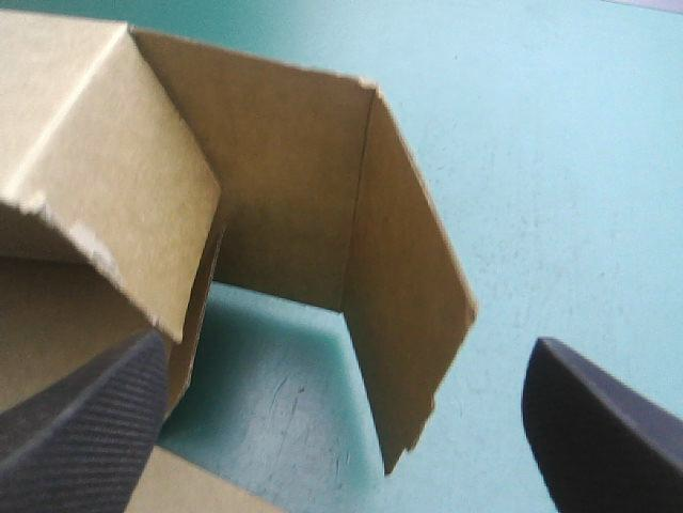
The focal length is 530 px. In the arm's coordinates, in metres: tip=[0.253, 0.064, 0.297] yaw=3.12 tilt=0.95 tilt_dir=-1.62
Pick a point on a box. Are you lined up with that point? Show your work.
Box: at (273, 211)
Where the gripper would land if lowered straight down: (322, 499)
Offset right in the picture ≈ -0.033 m
Offset up in the picture ≈ 0.121 m
Picture right, in the arm's axes = (cos(yaw), sin(yaw)) = (cos(3.12), sin(3.12)) = (-1.000, 0.022)
Picture up, in the arm's axes = (-sin(yaw), cos(yaw)) = (-0.022, -1.000)
Move = offset right * picture right + offset up * picture up = -0.033 * (-1.000, 0.022) + 0.121 * (-0.022, -1.000) = (0.030, -0.122) m
New position = tip + move = (0.253, 0.064) + (0.030, -0.122) = (0.283, -0.058) m
Distance to move = sqrt(0.030^2 + (-0.122)^2) = 0.126 m
Lined up (within 0.02 m)? 0.126 >= 0.02, so no
